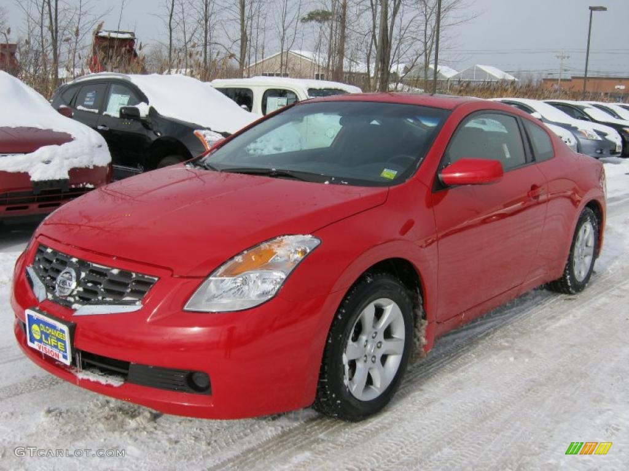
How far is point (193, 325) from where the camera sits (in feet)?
7.73

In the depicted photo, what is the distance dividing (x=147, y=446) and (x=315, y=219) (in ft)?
3.79

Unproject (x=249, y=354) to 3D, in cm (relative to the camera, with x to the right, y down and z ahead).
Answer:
(-24, 44, 238)

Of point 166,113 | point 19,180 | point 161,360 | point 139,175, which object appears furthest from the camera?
point 166,113

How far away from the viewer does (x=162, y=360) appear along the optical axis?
7.80ft

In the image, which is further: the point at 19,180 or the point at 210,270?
the point at 19,180

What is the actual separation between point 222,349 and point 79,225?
0.99m

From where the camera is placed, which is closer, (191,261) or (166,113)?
(191,261)

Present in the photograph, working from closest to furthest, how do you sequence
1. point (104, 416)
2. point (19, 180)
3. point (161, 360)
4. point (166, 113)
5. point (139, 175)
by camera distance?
point (161, 360) → point (104, 416) → point (139, 175) → point (19, 180) → point (166, 113)

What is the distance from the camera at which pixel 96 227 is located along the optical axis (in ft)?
9.16

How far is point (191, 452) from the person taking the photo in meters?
2.61

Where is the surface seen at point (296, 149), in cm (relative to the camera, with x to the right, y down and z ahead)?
(-10, -51, 381)

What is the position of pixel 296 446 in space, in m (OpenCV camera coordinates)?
(-0.08, 0.89, 2.71)

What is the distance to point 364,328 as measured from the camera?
285 cm

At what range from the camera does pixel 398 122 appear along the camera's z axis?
12.2ft

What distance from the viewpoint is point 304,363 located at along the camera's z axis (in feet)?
8.33

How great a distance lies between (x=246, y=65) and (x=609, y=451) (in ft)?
63.4

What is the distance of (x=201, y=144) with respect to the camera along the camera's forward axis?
7.54 meters

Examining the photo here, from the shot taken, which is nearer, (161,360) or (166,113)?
(161,360)

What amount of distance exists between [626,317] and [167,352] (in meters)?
3.50

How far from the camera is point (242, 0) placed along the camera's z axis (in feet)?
61.1

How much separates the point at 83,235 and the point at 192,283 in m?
0.64

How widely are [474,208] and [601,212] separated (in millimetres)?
2213
